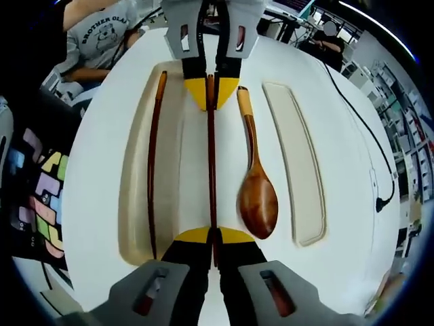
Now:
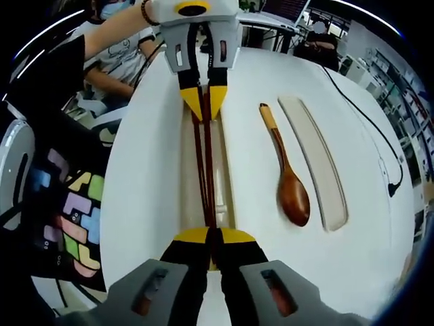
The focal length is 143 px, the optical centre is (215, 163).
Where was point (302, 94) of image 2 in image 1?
[293, 84]
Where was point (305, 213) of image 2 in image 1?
[268, 224]
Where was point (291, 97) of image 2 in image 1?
[280, 84]
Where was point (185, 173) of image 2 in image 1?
[137, 158]
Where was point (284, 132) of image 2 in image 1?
[260, 121]
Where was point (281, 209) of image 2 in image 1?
[240, 215]
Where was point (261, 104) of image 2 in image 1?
[240, 87]
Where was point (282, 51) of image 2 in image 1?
[283, 40]
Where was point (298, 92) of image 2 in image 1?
[289, 80]
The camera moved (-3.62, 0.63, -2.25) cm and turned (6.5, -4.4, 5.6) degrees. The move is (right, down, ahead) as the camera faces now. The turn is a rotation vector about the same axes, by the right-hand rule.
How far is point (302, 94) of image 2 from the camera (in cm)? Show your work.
Match in image 1: (293, 84)
Lens distortion: too large to triangulate
Depth by eye ~ 24.3 cm
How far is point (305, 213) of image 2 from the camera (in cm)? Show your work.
Match in image 1: (268, 224)
Lens distortion: too large to triangulate
Depth by eye ~ 12.7 cm
